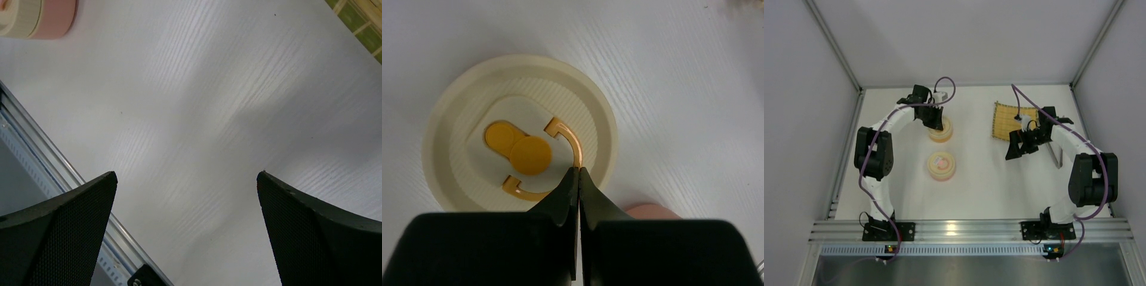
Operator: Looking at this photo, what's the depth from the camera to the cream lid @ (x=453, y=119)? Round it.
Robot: About 0.12 m.
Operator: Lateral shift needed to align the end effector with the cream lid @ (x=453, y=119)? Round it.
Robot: Left 0.06 m.
